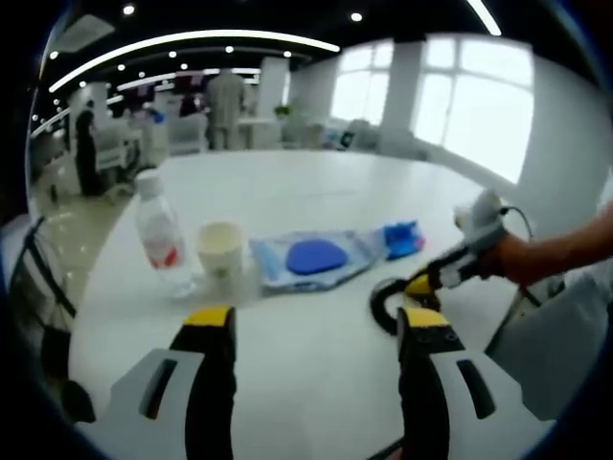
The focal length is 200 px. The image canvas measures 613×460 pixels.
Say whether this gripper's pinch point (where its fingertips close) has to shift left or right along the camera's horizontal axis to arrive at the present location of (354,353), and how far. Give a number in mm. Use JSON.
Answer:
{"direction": "right", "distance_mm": 51}

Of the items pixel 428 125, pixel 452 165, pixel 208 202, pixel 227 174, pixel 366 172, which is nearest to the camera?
pixel 208 202

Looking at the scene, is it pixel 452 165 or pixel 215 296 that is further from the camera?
pixel 452 165

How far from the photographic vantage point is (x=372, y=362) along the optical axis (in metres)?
0.195

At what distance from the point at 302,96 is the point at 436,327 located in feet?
20.146

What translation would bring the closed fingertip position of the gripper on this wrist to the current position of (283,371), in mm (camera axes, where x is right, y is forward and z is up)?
(-30, 53, -107)

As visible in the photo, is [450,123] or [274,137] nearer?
[450,123]

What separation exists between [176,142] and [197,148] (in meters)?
0.323

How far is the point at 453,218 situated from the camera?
1.984 ft

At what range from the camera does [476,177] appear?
1759 mm

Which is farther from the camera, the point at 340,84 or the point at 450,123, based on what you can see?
the point at 340,84

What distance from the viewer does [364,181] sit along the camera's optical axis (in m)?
0.773

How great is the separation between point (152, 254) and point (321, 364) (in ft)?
0.750

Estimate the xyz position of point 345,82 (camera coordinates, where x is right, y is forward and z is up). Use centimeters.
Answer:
(64.8, 351.6, 300.7)

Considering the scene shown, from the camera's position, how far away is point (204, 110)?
6.326 ft

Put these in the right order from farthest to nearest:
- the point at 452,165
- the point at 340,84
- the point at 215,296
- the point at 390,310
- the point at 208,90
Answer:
the point at 340,84 > the point at 452,165 > the point at 208,90 > the point at 390,310 > the point at 215,296

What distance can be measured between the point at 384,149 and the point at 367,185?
922mm

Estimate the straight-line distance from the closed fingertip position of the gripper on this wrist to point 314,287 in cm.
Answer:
16.5

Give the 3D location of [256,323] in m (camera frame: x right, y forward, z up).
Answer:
(-0.072, 0.225, -0.121)

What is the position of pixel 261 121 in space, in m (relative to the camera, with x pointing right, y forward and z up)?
(-0.762, 2.615, 1.507)

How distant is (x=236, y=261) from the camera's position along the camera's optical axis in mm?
238

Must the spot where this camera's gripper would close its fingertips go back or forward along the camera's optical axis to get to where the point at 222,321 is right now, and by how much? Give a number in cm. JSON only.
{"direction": "back", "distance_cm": 3.7}

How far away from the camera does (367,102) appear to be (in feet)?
10.350

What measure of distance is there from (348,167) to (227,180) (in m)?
0.563

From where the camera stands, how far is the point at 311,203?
1.750 feet

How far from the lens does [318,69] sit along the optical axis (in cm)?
416.8

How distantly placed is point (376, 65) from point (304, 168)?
343.0 centimetres
